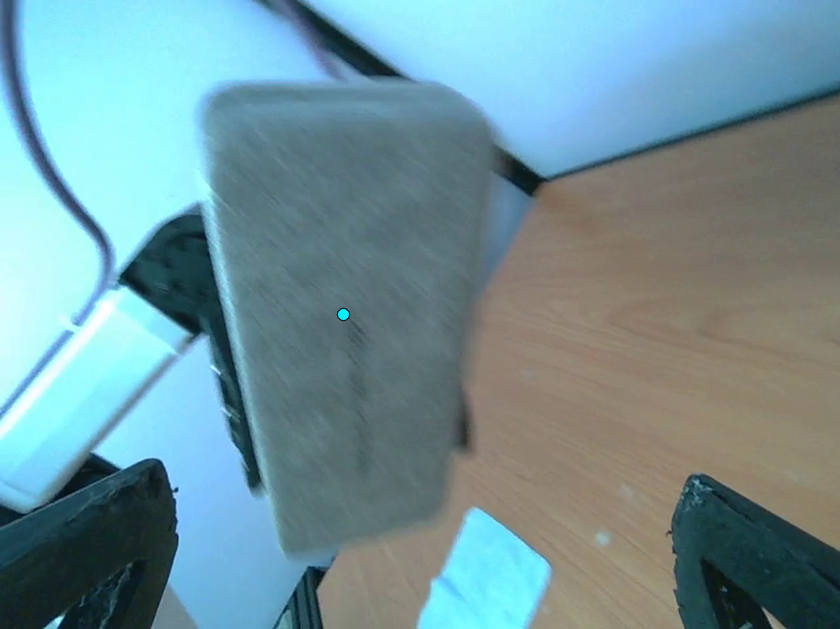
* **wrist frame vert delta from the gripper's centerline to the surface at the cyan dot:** up: 0.9cm
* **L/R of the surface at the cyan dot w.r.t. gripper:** left
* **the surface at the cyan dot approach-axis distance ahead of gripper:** 5.1cm
